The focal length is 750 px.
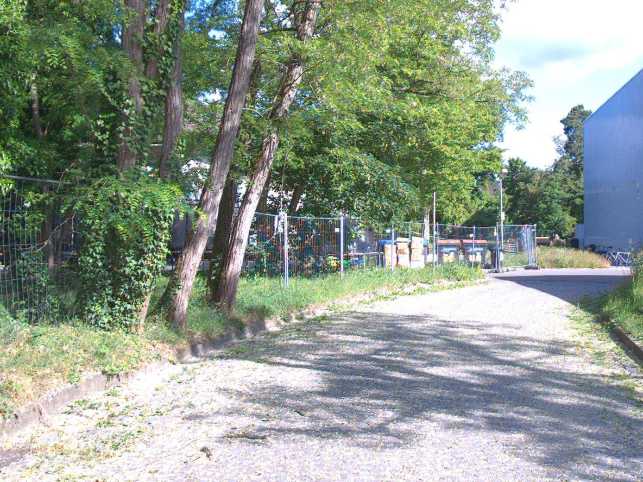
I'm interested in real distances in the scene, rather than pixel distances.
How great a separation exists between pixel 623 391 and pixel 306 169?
16570 millimetres

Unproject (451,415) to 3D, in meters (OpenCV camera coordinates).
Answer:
(1.12, 1.42, 6.34)

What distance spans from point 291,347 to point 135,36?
4429 millimetres

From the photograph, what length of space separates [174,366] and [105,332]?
93 centimetres

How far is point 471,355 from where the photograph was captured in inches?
375

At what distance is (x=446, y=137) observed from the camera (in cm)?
3339

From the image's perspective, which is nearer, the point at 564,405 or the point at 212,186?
the point at 564,405

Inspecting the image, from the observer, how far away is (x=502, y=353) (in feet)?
31.8

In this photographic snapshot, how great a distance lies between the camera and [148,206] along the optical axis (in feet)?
29.3

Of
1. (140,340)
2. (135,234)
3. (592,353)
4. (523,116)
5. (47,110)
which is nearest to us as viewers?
(135,234)

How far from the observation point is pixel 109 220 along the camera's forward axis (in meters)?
9.04

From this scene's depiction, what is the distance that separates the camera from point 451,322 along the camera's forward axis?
1308cm

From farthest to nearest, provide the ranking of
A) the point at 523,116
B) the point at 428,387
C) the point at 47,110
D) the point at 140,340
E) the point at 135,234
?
the point at 523,116 → the point at 47,110 → the point at 140,340 → the point at 135,234 → the point at 428,387

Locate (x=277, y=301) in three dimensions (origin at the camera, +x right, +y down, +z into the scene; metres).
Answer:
(-0.86, 1.12, 14.73)

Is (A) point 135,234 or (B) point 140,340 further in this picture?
(B) point 140,340

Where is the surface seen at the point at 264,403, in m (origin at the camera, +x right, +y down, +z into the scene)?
(-0.52, 1.43, 6.92)

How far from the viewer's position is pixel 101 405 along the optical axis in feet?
23.4

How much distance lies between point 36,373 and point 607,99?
73363 millimetres

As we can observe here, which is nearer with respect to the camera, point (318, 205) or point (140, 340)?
point (140, 340)

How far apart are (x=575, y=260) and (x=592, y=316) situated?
25.0 m

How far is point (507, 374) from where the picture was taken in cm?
822

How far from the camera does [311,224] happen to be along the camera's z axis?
21.4 m

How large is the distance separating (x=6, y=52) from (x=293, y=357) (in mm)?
4764
